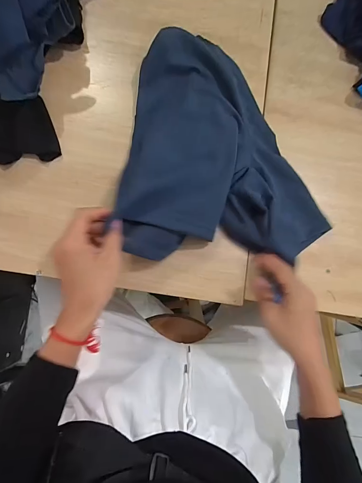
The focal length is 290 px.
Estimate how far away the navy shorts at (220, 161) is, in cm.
51.2
